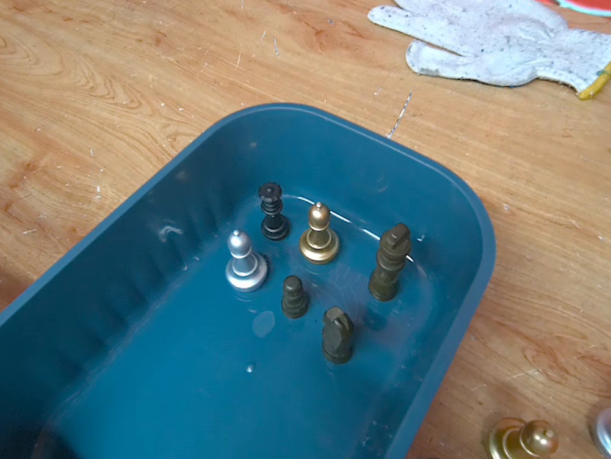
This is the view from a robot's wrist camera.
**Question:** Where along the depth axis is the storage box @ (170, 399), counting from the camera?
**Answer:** approx. 215 millimetres

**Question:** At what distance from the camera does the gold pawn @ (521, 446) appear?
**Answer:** approx. 181 millimetres

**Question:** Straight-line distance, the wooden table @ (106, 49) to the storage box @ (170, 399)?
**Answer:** approx. 345 millimetres

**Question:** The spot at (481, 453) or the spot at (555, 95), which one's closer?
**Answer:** the spot at (481, 453)

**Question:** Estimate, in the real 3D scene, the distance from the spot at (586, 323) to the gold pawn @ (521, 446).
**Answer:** approx. 93 millimetres

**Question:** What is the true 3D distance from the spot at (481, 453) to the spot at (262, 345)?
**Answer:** approx. 123 millimetres

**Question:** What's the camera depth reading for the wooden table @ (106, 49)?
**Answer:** approx. 415 millimetres

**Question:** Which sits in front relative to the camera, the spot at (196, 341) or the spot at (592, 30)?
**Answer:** the spot at (196, 341)

